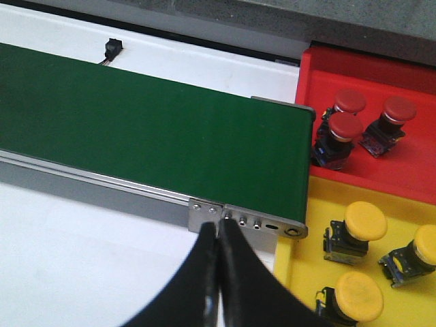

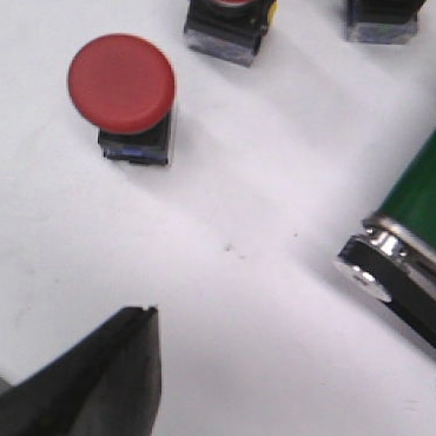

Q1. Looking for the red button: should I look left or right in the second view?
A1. Left

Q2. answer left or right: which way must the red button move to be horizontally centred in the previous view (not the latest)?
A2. Left

